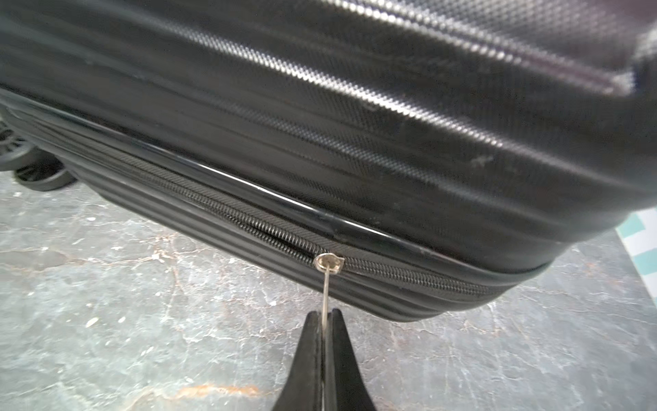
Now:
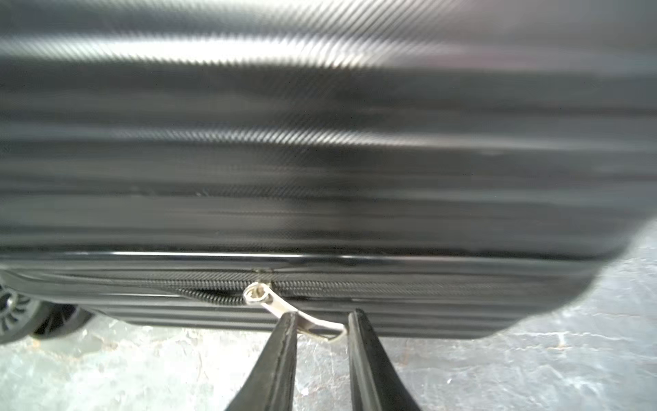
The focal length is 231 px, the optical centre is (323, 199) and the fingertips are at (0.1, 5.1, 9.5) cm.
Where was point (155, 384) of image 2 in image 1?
[129, 295]
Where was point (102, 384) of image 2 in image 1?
[71, 293]
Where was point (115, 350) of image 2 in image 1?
[82, 265]
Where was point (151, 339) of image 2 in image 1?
[122, 257]
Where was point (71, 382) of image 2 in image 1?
[35, 290]
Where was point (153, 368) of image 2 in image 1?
[125, 283]
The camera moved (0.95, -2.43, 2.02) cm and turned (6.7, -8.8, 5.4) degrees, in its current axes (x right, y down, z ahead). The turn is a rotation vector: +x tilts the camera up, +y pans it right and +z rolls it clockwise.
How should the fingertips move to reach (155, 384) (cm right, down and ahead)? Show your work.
Match in image 1: (129, 295)
Lens distortion: small, but non-square pixels can throw off triangulation
Estimated depth: about 17.6 cm
Right of the camera: about -12.9 cm
Down from the camera: about 13.2 cm
From the fingertips = (right, down, depth) - fingertips = (-12.9, 13.2, 17.6) - (0.1, 5.1, 9.5) = (-13.0, 8.1, 8.1) cm
Between the fingers? no
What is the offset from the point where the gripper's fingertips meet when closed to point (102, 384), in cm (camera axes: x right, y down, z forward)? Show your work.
Match in image 1: (71, 293)
Lens distortion: small, but non-square pixels can throw off triangulation
Estimated depth: about 17.6 cm
Right of the camera: about -16.9 cm
Down from the camera: about 13.2 cm
From the fingertips = (right, down, depth) - fingertips = (-16.9, 13.2, 17.6) - (0.1, 5.1, 9.5) = (-17.0, 8.1, 8.1) cm
Between the fingers? no
